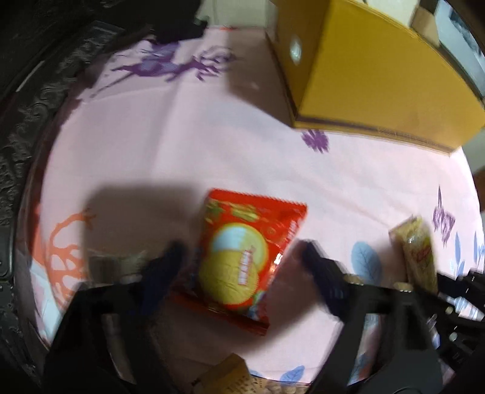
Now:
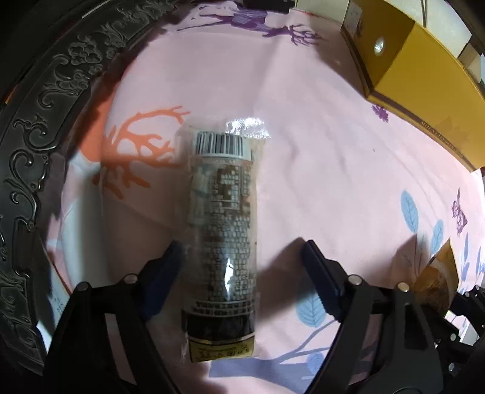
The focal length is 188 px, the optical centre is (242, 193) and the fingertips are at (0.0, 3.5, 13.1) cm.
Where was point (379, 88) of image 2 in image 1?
[305, 110]
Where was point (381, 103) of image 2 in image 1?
[314, 126]
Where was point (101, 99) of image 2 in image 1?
[36, 200]
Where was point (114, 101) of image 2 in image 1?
[41, 208]
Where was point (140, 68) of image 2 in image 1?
[55, 163]
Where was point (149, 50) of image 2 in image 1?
[62, 136]
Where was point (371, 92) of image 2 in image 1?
[296, 118]
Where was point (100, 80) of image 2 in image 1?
[32, 177]
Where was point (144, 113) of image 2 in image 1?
[61, 222]
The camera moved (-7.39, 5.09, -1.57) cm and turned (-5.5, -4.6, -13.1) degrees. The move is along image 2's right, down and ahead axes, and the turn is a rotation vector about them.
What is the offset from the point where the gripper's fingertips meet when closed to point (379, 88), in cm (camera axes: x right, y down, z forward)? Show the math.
In image 1: (305, 110)
Lens distortion: too large to triangulate
Depth by eye ≈ 13.6 cm
Right of the camera ≈ 14.6 cm
Down from the camera ≈ -11.2 cm
Offset = (right, down, depth) - fingertips = (14.6, -11.2, 13.6) - (0.0, 3.5, 13.1) = (14.6, -14.7, 0.5) cm
Between the fingers? no
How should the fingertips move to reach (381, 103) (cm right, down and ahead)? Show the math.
In image 1: (314, 126)
Lens distortion: too large to triangulate
Depth by eye ≈ 15.4 cm
Right of the camera ≈ 16.2 cm
Down from the camera ≈ -10.5 cm
Offset = (right, down, depth) - fingertips = (16.2, -10.5, 15.4) - (0.0, 3.5, 13.1) = (16.2, -14.0, 2.3) cm
Between the fingers? no
